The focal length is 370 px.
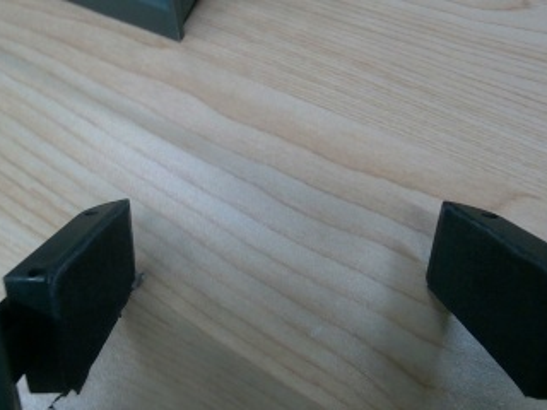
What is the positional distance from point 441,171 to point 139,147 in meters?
0.10

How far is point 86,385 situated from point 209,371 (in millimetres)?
30

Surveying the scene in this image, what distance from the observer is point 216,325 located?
0.10 meters

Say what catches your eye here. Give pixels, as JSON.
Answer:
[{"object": "wire basket", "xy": [139, 14]}]

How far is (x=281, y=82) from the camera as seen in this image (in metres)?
0.14

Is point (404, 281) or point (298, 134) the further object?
point (298, 134)

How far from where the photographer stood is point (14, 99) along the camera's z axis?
0.13 meters

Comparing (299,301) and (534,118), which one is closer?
(299,301)

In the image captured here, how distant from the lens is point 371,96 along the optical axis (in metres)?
0.14

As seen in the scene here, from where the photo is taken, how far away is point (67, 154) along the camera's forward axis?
117 mm

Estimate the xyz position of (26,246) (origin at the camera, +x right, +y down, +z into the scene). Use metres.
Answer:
(-0.071, 0.012, 0.102)

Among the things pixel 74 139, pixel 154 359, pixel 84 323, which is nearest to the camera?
pixel 84 323

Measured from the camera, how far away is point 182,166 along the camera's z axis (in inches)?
4.61

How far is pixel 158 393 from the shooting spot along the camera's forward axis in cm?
8.7

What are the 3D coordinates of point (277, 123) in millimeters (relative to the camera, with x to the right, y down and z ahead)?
(1, -28, 127)

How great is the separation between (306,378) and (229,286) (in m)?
0.03

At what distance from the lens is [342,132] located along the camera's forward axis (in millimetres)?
127

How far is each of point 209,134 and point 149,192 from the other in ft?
0.09
